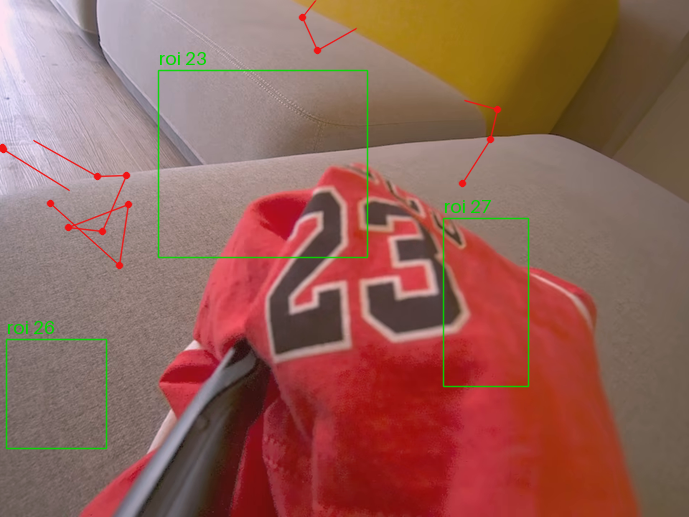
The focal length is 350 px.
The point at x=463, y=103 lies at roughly 68.8cm from the camera.
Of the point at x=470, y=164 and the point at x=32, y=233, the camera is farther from the point at x=470, y=164.
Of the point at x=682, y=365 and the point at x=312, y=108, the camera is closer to the point at x=682, y=365.
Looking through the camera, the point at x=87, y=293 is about 18.7cm away.
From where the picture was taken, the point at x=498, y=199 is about 37.1cm away.
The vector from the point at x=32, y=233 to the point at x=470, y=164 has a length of 41.9cm.
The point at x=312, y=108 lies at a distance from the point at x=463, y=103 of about 33.6cm.
